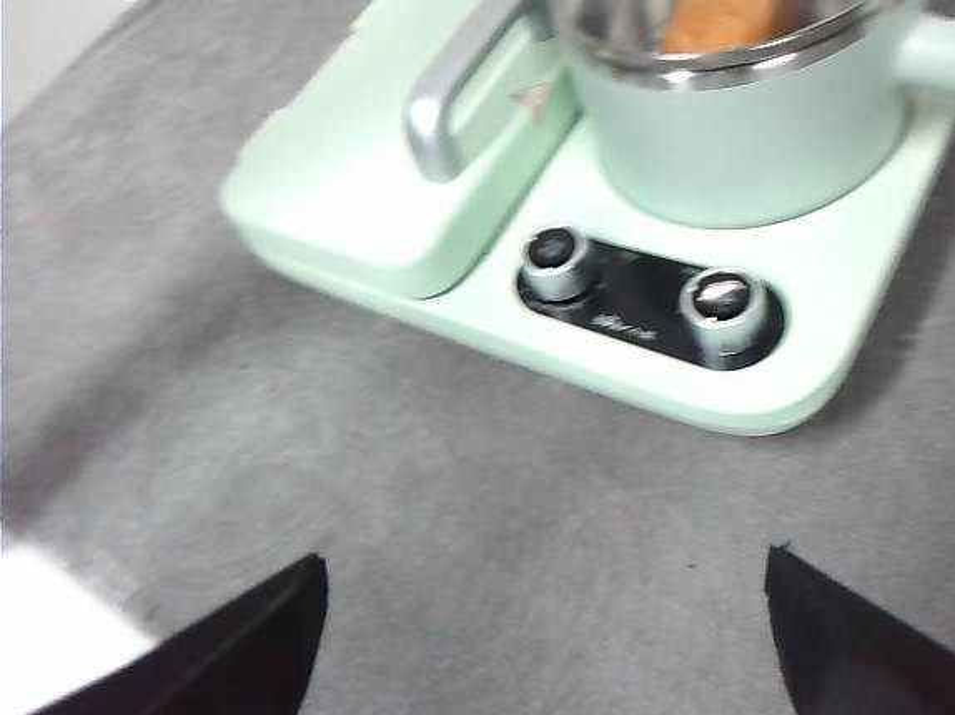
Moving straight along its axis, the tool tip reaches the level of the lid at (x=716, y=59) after 20.4 cm.
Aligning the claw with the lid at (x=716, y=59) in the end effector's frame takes 6.3 cm right and 8.8 cm up.
